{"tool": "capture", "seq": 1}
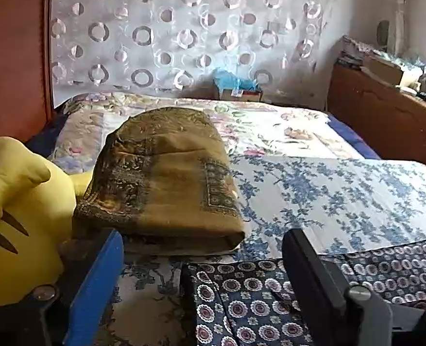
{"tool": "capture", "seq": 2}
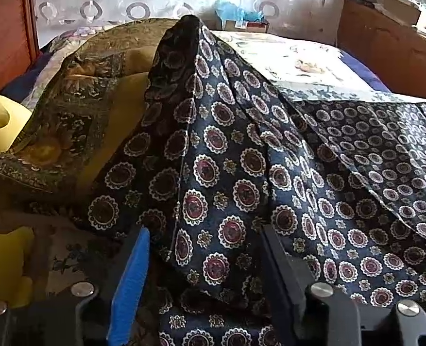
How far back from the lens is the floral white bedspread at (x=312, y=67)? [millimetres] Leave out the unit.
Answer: 1090
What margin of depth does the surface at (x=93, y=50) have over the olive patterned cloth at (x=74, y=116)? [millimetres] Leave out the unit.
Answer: 65
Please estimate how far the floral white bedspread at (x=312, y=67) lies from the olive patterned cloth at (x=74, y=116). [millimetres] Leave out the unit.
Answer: 1088
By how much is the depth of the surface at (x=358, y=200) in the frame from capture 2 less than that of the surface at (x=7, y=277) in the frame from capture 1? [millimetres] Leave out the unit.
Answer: 126
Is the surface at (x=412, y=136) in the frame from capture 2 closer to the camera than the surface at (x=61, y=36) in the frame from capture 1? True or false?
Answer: true
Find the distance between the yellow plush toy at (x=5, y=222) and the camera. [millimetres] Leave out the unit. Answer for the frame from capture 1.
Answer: 379
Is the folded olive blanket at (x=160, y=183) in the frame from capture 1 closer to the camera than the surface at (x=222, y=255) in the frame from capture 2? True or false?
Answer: false
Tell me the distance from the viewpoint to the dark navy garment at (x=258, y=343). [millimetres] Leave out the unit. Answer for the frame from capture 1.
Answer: 183
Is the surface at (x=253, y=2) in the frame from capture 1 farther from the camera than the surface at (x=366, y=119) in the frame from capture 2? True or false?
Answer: true
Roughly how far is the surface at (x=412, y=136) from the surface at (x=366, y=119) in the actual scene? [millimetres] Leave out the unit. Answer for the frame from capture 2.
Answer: 64
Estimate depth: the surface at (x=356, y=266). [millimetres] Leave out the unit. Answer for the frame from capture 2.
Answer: 162
